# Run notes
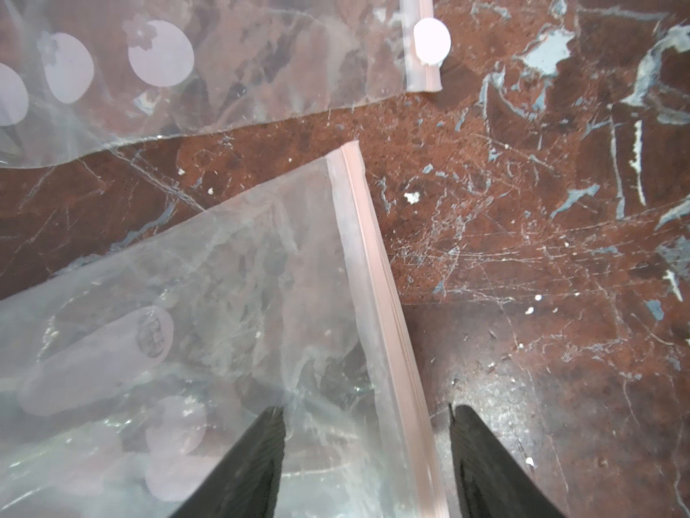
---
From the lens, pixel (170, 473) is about 0.123 metres away.
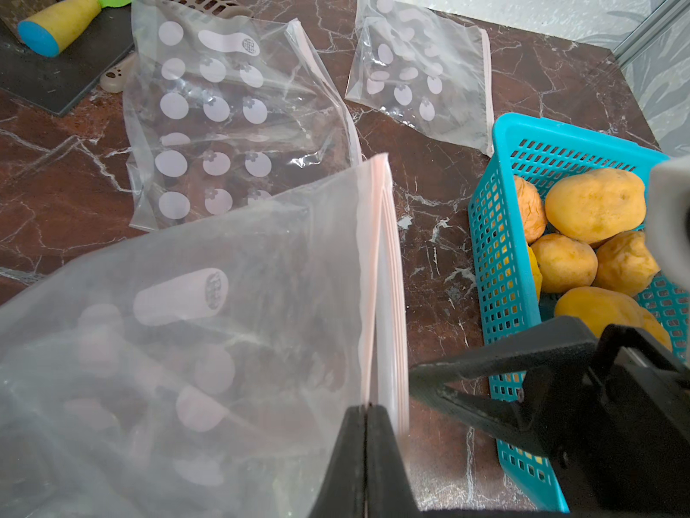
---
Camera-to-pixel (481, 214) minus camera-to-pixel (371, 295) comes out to 0.215 metres.
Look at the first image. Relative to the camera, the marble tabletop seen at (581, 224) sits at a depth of 0.111 metres.
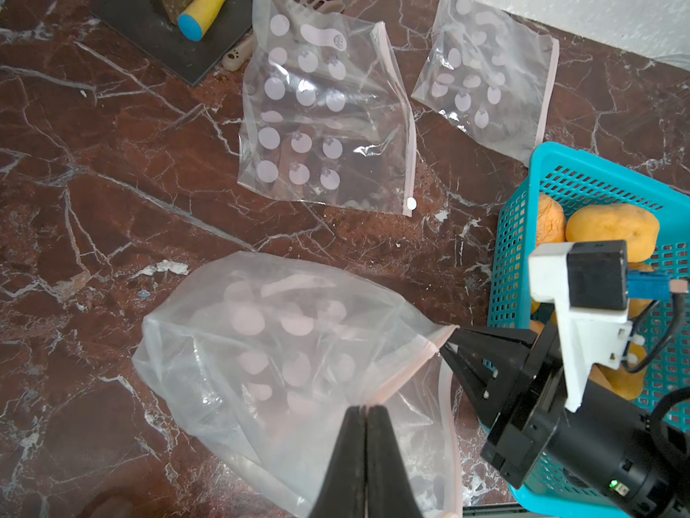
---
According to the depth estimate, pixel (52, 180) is 0.330 metres from the camera.
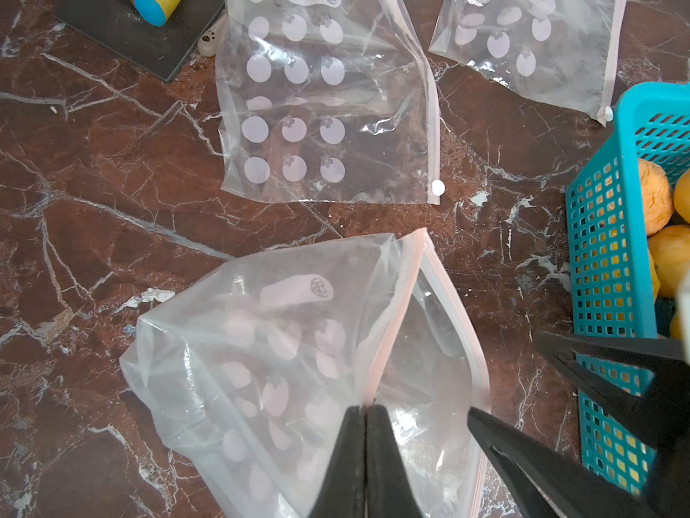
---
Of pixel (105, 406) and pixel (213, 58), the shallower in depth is pixel (105, 406).
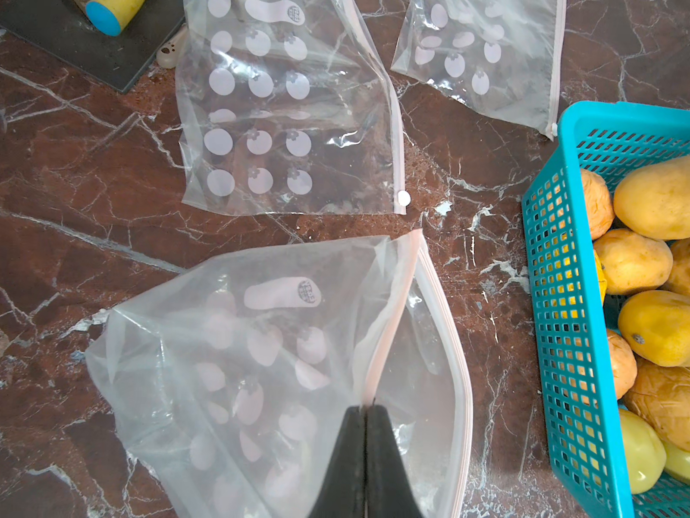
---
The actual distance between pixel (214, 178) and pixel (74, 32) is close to 0.207 metres.
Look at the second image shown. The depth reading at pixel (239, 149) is 0.310 metres.
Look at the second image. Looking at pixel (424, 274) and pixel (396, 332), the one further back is pixel (424, 274).
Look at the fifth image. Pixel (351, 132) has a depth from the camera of 0.316 metres.
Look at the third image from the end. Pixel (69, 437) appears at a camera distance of 0.294 metres.
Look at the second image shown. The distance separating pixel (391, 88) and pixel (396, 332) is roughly 0.353 metres.
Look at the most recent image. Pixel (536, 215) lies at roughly 0.286 metres from the camera.
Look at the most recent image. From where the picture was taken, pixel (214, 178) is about 0.295 metres away.
